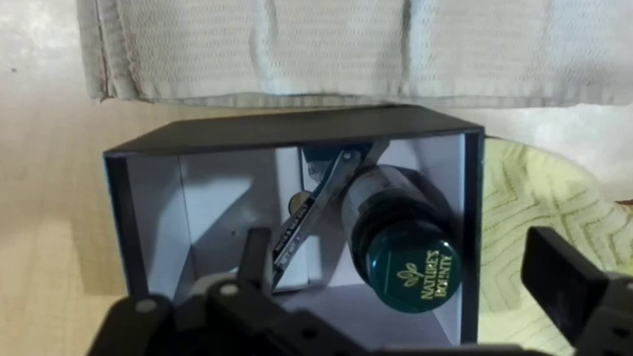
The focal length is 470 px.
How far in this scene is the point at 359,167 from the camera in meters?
0.283

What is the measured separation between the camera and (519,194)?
293 mm

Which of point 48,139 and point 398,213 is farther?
point 48,139

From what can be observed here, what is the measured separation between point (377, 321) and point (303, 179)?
9.8cm

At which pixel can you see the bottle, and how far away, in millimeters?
(412, 265), 196 millimeters

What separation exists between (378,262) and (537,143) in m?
0.161

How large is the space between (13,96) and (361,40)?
0.678ft

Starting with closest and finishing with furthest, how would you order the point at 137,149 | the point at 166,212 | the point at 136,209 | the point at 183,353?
the point at 183,353
the point at 137,149
the point at 136,209
the point at 166,212

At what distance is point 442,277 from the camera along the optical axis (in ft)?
0.650

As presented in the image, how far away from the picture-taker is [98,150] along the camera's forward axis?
0.943ft

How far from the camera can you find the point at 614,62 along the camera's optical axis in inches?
10.75

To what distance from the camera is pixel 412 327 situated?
26.5 cm

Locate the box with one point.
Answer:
(298, 128)

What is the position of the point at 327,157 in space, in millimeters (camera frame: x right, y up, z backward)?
(7, 12, -273)

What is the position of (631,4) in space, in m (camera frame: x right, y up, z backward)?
(0.175, 0.097, -0.267)

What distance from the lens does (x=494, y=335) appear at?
0.324 meters

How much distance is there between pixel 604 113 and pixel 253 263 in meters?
0.266

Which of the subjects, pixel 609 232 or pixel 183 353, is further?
pixel 609 232

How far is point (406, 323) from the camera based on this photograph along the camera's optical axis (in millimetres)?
269
